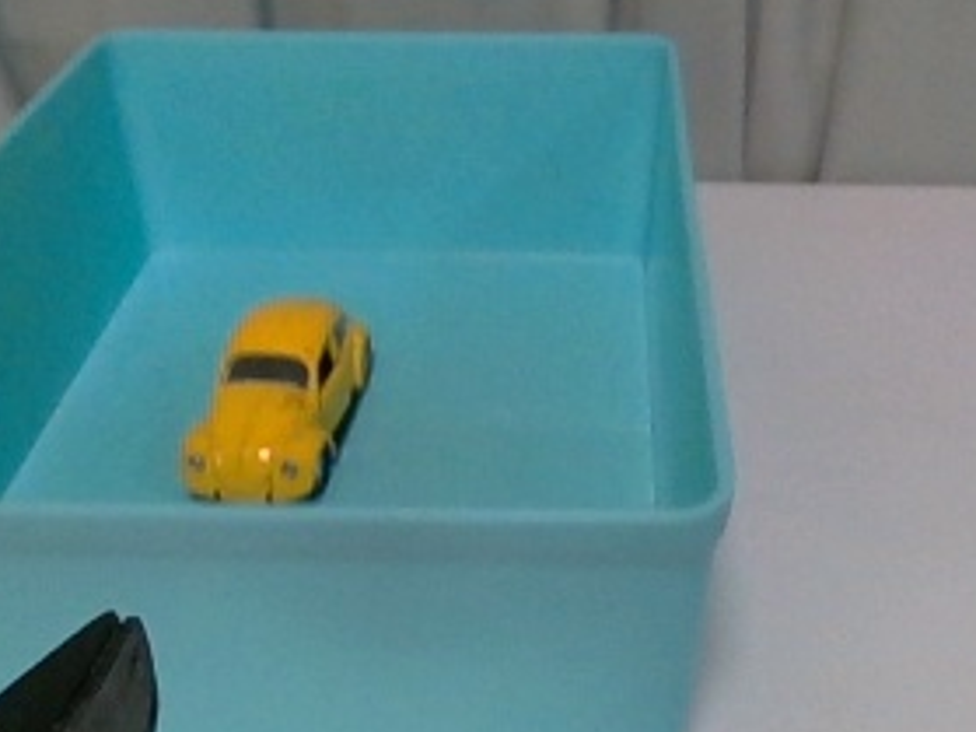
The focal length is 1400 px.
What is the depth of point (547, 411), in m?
0.53
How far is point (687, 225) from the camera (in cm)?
41.8
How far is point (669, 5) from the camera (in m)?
0.62
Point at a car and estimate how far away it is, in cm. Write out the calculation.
Pixel: (278, 397)
Opposite edges: (217, 381), (339, 432)
Size in pixels = √((339 − 217)² + (432 − 381)²) = 132 px
Physical size ≈ 4.5 cm
Distance = focal length × physical size / size in pixels = 1400 × 4.5 / 132 = 47.7 cm
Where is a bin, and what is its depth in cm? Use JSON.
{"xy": [327, 667], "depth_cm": 34.2}
